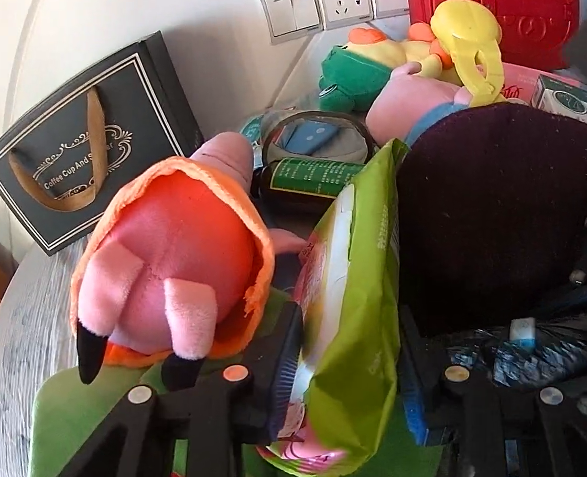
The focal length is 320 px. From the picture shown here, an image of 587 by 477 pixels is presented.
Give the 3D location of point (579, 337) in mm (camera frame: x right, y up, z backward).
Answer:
(121, -45, -93)

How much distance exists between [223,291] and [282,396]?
0.059 m

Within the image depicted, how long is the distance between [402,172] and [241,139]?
0.476ft

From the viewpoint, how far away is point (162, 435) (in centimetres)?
6.9

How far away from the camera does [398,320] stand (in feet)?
0.335

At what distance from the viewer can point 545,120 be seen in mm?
117

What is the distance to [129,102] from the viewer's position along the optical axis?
0.284 metres

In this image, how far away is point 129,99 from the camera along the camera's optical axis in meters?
0.282

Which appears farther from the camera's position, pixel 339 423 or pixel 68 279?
pixel 68 279

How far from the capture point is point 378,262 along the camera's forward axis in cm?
10.0

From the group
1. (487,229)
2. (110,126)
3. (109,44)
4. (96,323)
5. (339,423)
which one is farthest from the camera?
(109,44)

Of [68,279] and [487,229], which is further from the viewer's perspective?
[68,279]

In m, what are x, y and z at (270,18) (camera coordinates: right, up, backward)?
(-0.043, 0.300, -0.368)

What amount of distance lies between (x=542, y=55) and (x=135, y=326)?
57.6cm

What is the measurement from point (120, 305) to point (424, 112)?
22.4 cm

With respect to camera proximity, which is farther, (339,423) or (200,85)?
(200,85)

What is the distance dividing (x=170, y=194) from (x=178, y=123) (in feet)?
0.803

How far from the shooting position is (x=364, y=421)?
3.32 inches

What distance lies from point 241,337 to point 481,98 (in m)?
0.188

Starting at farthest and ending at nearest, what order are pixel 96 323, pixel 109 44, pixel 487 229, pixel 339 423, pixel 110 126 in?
pixel 109 44 > pixel 110 126 > pixel 487 229 > pixel 96 323 > pixel 339 423

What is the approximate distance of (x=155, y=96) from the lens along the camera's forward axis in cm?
29.3

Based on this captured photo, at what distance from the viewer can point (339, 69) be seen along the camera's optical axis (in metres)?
0.334

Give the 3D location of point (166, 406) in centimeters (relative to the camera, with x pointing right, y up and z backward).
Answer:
(-3.6, -4.5, -7.5)
